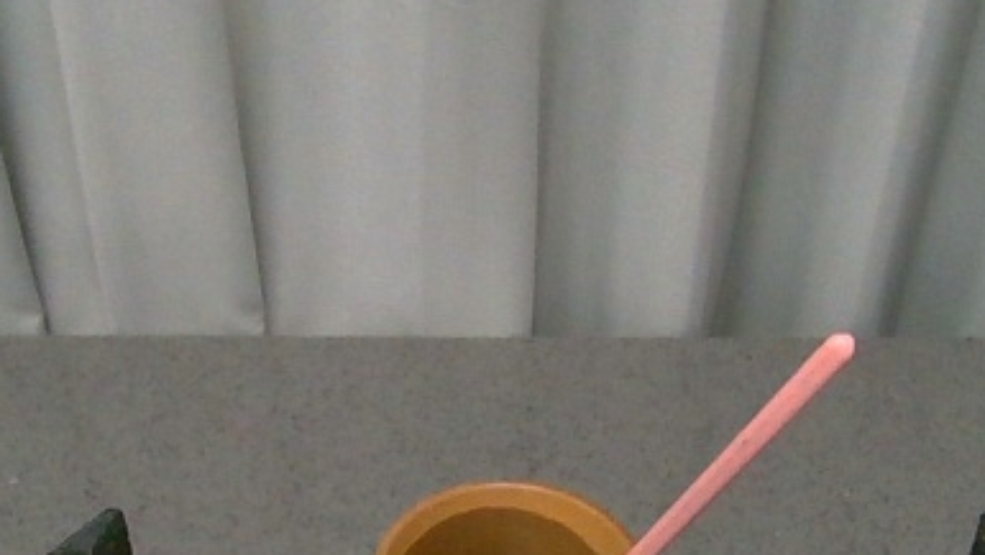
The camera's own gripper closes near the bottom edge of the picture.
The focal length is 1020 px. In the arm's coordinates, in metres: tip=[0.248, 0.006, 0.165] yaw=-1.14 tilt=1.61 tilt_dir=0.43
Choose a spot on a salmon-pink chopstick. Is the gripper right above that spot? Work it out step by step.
Salmon-pink chopstick: pixel (830, 359)
Where the gripper would land: below the picture
Error right in the picture ≈ 0.070 m
Error up in the picture ≈ 0.103 m
Picture right, in the arm's axes = (cos(yaw), sin(yaw)) = (cos(-1.14), sin(-1.14)) = (0.418, -0.909)
Picture up, in the arm's axes = (-sin(yaw), cos(yaw)) = (0.909, 0.418)
Move = error right × picture right + error up × picture up = 0.070 × (0.418, -0.909) + 0.103 × (0.909, 0.418) = (0.123, -0.021) m
New position = tip + move = (0.248, 0.006) + (0.123, -0.021) = (0.371, -0.015) m
Length of the move = √(0.123² + (-0.021)²) = 0.125 m
Lined up (within 0.02 m)? 0.125 ≥ 0.02, so no
